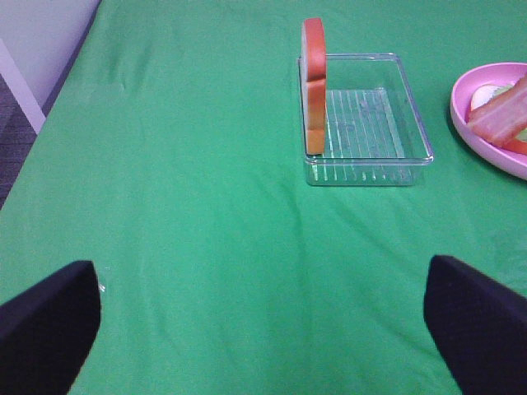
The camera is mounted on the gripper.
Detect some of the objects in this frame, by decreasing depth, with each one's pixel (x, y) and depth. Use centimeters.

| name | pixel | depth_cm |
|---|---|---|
| clear plastic container | [375, 131] | 51.7 |
| pink meat slice | [497, 122] | 45.8 |
| pink bowl | [515, 164] | 44.3 |
| orange semicircular object | [313, 45] | 41.0 |

